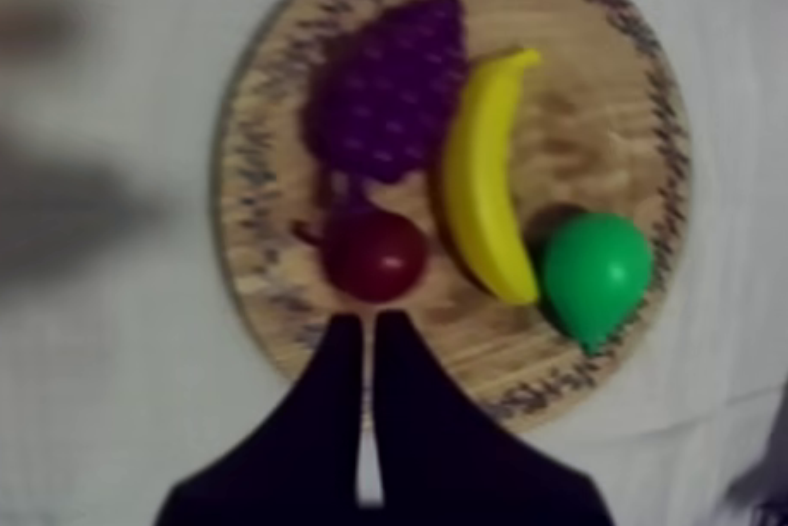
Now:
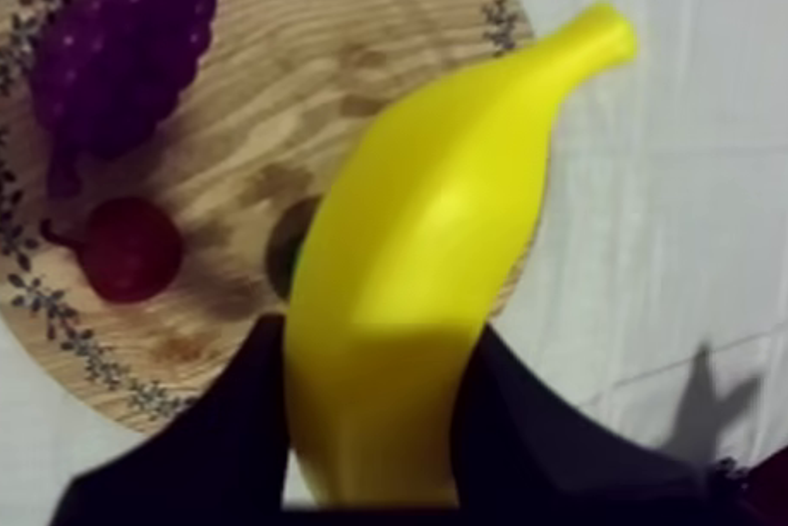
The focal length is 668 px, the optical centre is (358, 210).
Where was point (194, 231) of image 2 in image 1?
[432, 239]
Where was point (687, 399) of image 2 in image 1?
[778, 423]
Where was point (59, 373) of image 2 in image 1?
[286, 364]
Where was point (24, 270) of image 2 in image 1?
[272, 264]
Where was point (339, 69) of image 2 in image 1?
[543, 114]
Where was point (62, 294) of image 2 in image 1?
[303, 289]
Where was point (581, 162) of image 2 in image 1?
[709, 206]
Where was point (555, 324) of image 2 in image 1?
[685, 344]
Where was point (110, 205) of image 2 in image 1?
[374, 207]
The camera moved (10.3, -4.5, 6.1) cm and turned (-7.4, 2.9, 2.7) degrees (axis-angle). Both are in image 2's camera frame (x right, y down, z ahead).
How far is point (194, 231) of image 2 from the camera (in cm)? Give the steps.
In image 1: (432, 239)
Lens distortion: small
Without the rotation = (432, 239) rotated by (7.4, -2.9, -2.7) degrees = (397, 150)
Disparity in x = 397 - 194 = 203 px
Pixels from centre = 397 - 358 = 39 px
Depth = (focal length · move right - pixels from centre · move ahead) / disparity = (668 · 10.3 - 39 · 6.1) / 203 = (6880.4 - 237.9) / 203 = 6642.5 / 203 = 32.7 cm
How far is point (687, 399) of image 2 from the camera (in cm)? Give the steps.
In image 1: (778, 423)
Lens distortion: too large to triangulate
Depth ≈ 50.0 cm
